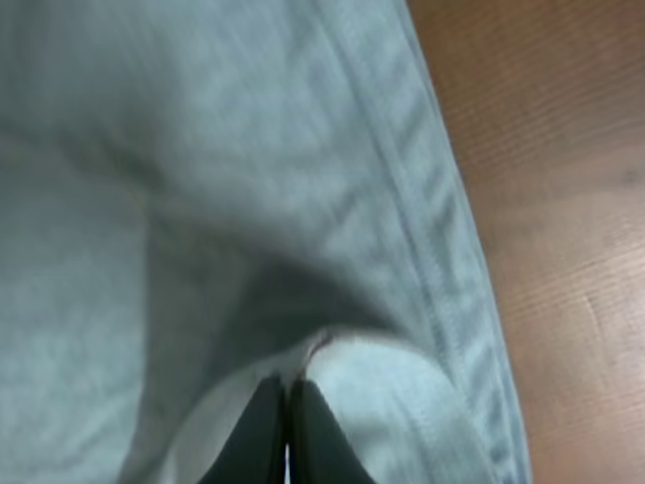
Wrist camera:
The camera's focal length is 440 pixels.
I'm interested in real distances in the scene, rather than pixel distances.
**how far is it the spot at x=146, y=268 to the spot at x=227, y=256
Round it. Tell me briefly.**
About 3 cm.

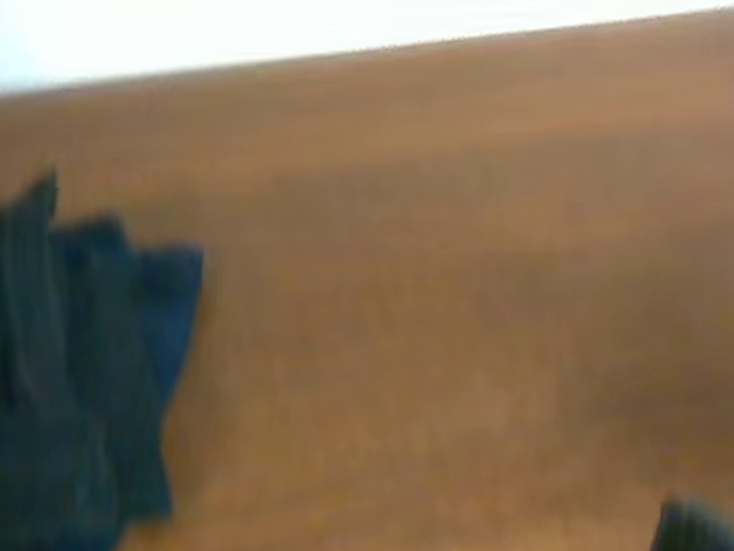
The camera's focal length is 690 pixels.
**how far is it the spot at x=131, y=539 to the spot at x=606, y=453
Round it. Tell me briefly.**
About 25 cm.

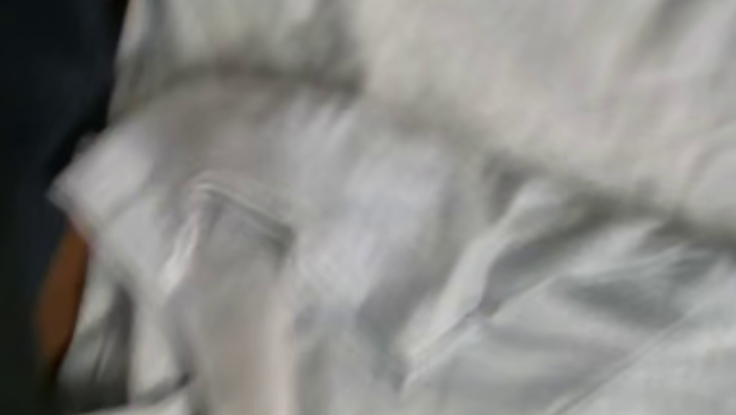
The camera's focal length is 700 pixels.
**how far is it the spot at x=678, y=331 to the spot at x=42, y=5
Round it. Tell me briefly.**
About 21 cm.

